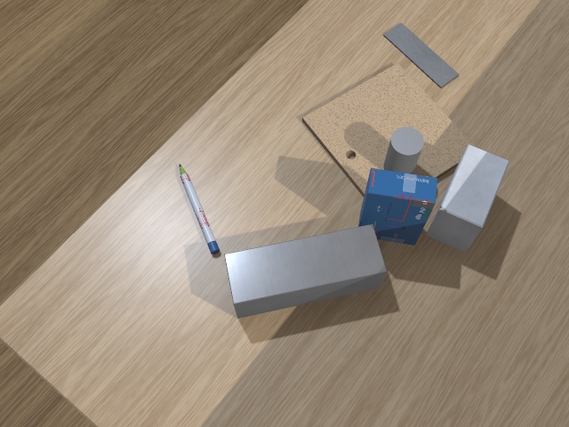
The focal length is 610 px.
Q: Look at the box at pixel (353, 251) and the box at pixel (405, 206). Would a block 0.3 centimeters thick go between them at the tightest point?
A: yes
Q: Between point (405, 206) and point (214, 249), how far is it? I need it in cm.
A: 22.6 centimeters
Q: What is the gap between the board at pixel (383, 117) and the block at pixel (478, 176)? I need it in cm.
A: 0.6 centimeters
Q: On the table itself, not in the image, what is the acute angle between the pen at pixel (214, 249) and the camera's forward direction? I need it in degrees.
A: 22 degrees
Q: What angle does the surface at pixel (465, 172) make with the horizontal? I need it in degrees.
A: 0 degrees
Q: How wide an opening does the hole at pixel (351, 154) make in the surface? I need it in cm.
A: 1.3 centimeters
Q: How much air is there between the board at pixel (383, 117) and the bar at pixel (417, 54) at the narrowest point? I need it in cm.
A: 2.2 centimeters
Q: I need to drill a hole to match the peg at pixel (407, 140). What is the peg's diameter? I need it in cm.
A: 3.8 centimeters
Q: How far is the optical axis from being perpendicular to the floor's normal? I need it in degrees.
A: 65 degrees
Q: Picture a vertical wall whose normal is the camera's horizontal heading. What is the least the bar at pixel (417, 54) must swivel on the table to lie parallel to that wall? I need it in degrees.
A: 52 degrees
